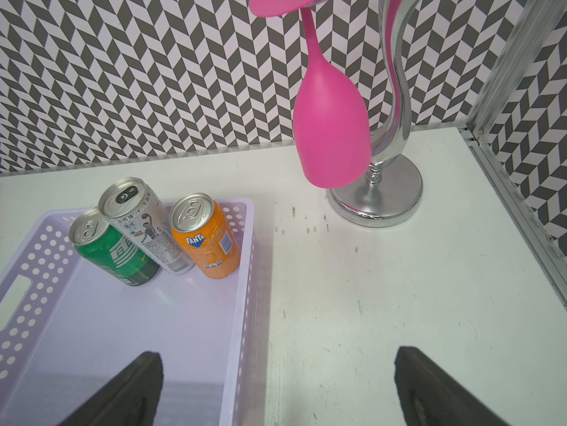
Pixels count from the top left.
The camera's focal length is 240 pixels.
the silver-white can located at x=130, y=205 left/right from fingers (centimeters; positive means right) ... -14.8
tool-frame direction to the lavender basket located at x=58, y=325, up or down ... down
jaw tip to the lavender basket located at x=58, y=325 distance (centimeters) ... 41.0
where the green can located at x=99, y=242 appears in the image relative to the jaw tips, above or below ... above
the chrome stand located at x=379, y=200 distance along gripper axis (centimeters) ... 28.0
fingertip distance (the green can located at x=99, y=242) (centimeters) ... 27.7
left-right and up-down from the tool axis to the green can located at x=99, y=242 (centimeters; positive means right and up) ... (-19.9, -6.4)
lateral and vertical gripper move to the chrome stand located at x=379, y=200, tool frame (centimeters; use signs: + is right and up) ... (+17.1, -5.3)
